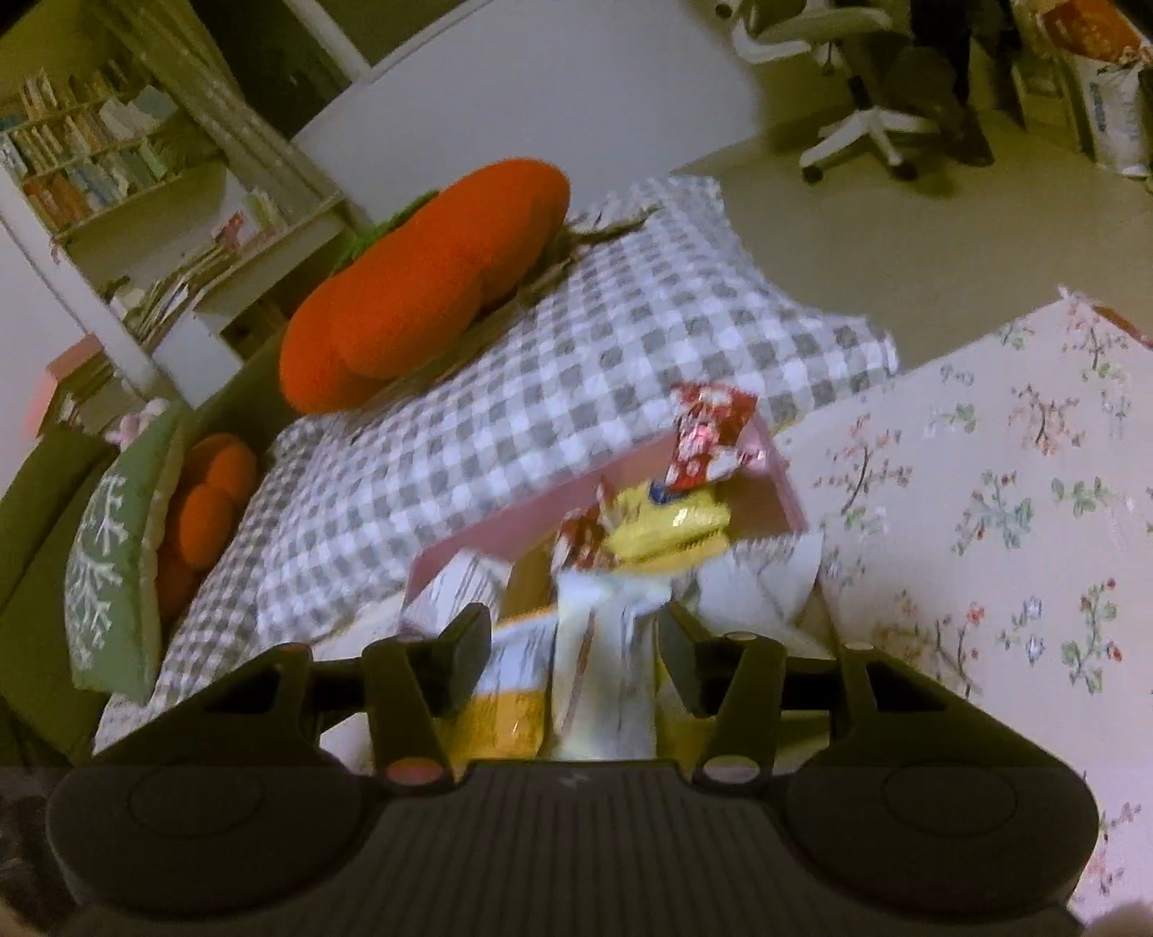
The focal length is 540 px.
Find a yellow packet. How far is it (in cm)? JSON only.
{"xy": [654, 528], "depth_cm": 25.3}
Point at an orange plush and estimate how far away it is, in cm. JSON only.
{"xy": [418, 287], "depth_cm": 40.3}
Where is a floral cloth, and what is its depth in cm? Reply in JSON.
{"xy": [978, 496], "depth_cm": 21.1}
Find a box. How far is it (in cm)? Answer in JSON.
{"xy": [766, 509], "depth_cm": 23.5}
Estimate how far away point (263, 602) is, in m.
0.453
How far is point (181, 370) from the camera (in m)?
1.137
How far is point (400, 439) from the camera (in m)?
0.448
